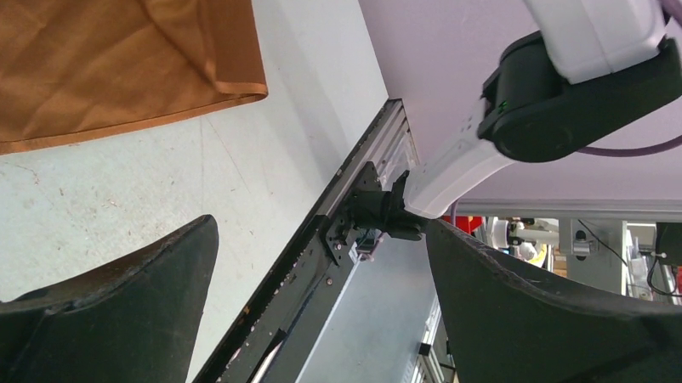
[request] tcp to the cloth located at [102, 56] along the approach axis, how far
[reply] about 18.8 centimeters
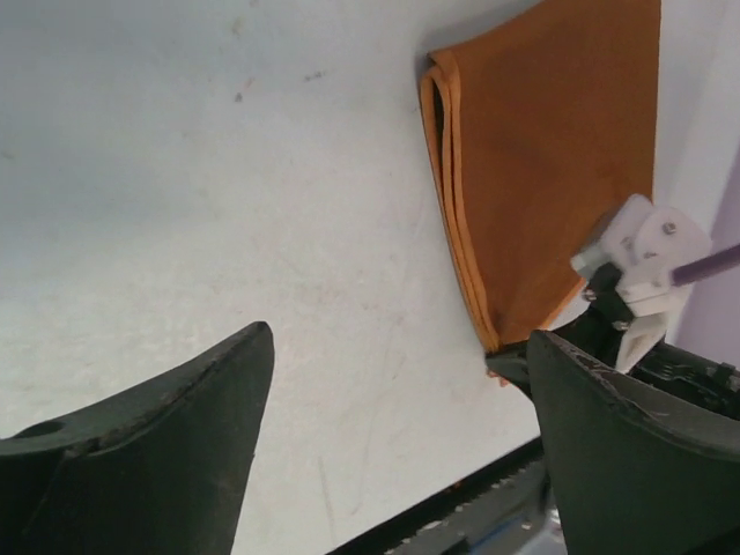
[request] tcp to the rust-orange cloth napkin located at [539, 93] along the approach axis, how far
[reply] about 19.4 centimeters
